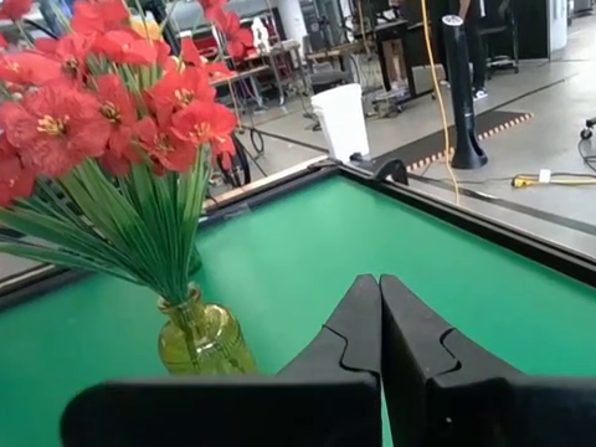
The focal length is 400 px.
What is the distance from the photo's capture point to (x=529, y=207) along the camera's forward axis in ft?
7.677

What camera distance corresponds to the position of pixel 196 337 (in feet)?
1.037

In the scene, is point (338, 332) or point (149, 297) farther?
point (149, 297)

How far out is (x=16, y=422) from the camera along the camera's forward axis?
0.453 meters

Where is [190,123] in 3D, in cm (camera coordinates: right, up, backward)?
(-5.1, 4.8, -20.2)

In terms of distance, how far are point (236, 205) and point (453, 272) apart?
0.499 m

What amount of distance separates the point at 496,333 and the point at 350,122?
381.8 centimetres

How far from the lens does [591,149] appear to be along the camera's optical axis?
280.1 cm

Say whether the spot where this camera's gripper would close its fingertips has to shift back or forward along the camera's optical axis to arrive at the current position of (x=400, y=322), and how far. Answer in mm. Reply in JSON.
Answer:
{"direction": "back", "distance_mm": 31}

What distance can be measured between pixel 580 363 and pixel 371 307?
316 millimetres

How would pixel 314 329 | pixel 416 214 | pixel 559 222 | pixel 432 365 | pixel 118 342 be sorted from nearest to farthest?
pixel 432 365 < pixel 314 329 < pixel 118 342 < pixel 416 214 < pixel 559 222

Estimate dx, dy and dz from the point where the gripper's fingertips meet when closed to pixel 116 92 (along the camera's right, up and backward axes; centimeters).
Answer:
(-10.2, 7.8, -8.1)

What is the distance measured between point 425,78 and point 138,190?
6.293 m

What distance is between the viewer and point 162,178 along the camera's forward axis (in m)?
0.242

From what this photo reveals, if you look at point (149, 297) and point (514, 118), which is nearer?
point (149, 297)

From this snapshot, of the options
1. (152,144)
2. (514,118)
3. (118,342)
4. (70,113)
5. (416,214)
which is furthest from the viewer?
(514,118)

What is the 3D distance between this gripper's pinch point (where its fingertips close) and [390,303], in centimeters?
2.3

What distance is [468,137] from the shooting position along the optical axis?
3109 millimetres

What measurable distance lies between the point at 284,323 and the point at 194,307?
0.168 m

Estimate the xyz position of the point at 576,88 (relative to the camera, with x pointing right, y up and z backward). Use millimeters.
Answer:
(3061, 1485, -4148)

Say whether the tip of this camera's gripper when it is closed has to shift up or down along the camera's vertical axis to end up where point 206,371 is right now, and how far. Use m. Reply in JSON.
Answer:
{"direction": "down", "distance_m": 0.095}

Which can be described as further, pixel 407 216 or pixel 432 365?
pixel 407 216

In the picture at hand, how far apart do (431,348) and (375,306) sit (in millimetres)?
20

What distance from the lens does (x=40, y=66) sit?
0.200 meters

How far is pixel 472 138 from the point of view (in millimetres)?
3135

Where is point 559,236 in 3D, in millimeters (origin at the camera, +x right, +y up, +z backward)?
(1377, -69, -1997)

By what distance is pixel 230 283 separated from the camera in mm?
587
